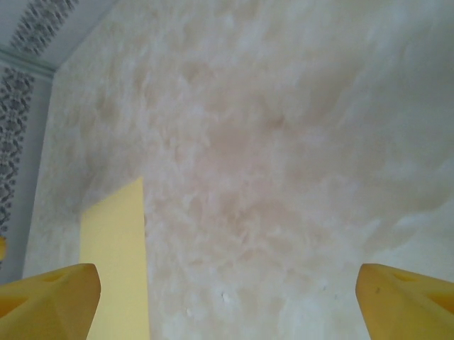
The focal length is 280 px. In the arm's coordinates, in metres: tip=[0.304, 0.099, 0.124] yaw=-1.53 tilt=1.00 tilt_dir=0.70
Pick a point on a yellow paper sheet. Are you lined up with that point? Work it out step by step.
Yellow paper sheet: pixel (112, 228)
Going straight down, the gripper lands at: (351, 265)
Error right in the image ≈ -0.323 m
Error up in the image ≈ 0.042 m
Image right, in the arm's axes = (cos(yaw), sin(yaw)) = (cos(-1.53), sin(-1.53)) = (0.041, -0.999)
Image up, in the arm's axes = (-sin(yaw), cos(yaw)) = (0.999, 0.041)
Move = error right × image right + error up × image up = -0.323 × (0.041, -0.999) + 0.042 × (0.999, 0.041) = (0.029, 0.324) m
Target = tip + move = (0.304, 0.099) + (0.029, 0.324) = (0.333, 0.423) m
Length of the move = √(0.029² + 0.324²) = 0.325 m
Lined up (within 0.02 m)? 0.325 ≥ 0.02, so no
